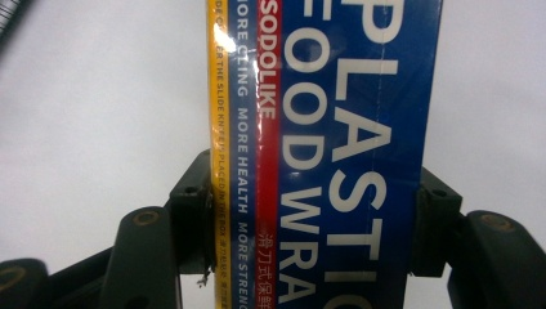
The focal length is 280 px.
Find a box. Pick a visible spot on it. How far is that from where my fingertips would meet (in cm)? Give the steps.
Where the fingertips would meet: pixel (294, 170), depth ≈ 11.2 cm
Box: pixel (322, 155), depth ≈ 6.1 cm
Ahead = object depth - fingertip depth = 6.1 - 11.2 = -5.1 cm
Right of the fingertips ≈ 0.2 cm
Down from the fingertips ≈ -0.6 cm
Straight-line distance = √(ahead² + right² + down²) = √((-5.1)² + 0.2² + (-0.6)²) = 5.1 cm
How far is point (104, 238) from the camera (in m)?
0.209
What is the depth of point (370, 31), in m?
0.056
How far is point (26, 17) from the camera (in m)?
0.212
